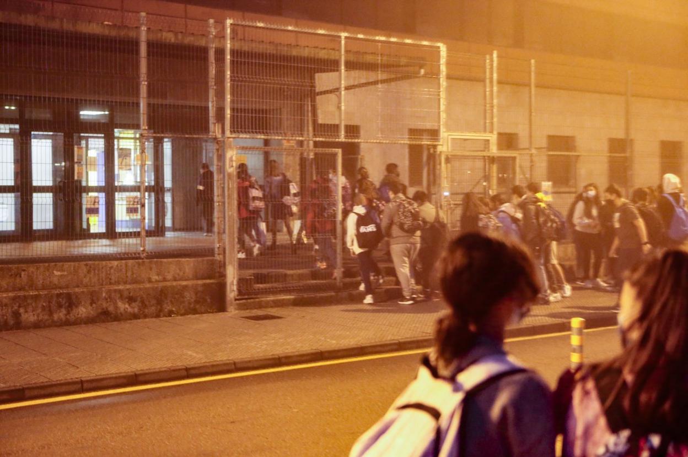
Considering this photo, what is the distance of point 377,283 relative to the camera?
14609 mm

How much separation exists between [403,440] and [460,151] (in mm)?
13990

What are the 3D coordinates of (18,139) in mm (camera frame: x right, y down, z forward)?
(-4393, -1209, 11562)

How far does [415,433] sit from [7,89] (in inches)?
432

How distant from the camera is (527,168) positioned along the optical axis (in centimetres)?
1688

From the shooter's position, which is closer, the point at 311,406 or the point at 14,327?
the point at 311,406

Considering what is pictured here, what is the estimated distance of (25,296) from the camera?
1141 centimetres

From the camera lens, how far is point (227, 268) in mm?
12852

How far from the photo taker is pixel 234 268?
12906 mm

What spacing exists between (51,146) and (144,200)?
5.06 ft

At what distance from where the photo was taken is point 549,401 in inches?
83.9

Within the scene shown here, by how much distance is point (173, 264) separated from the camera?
41.6ft

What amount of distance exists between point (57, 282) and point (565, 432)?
10.7 meters

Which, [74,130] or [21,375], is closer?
[21,375]

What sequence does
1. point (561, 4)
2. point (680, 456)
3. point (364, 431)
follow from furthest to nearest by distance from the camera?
point (561, 4)
point (364, 431)
point (680, 456)

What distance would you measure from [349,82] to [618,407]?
12581mm

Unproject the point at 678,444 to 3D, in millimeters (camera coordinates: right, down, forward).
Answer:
(797, 515, 2043)

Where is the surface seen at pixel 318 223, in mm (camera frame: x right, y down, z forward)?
(-411, -86, 14047)

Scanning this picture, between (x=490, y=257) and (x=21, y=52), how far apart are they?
11376mm

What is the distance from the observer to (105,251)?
12.3 m

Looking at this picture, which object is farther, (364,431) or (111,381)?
(111,381)

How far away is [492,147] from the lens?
15.7 metres

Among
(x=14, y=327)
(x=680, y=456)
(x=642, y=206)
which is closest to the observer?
(x=680, y=456)
